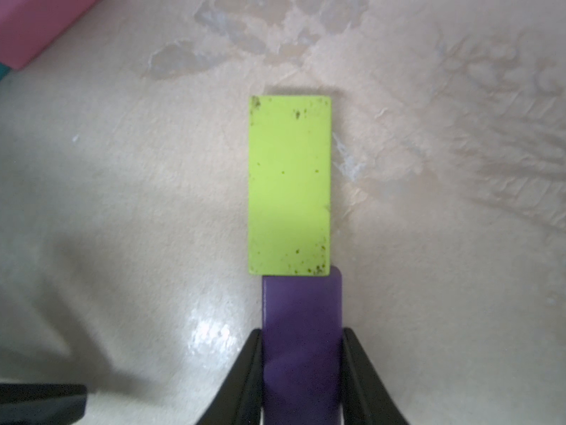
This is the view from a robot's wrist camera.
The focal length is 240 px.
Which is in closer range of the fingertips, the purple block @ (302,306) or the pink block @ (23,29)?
I'd say the purple block.
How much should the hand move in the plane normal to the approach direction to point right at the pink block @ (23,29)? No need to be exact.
To center the pink block @ (23,29) on the tool axis, the gripper moves 11 cm to the left and 11 cm up.
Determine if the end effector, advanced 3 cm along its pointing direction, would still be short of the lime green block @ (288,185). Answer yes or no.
no
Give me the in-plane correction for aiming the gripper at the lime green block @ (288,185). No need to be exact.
Jog 1 cm to the left and 6 cm up.
